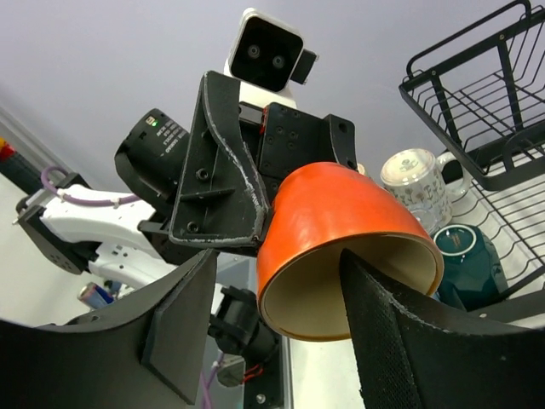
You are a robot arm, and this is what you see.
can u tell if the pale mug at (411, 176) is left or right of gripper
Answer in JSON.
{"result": "right"}
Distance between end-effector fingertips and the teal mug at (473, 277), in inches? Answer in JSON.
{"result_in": 12.7}
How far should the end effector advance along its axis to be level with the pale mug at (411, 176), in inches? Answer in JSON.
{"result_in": 10.8}
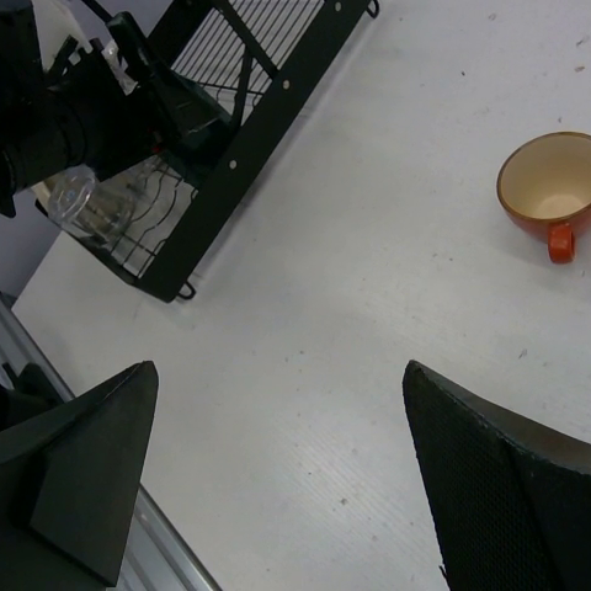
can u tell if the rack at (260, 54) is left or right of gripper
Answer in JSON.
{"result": "left"}
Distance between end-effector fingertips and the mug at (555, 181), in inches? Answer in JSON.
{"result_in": 10.9}
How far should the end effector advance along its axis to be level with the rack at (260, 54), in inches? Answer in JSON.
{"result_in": 14.7}
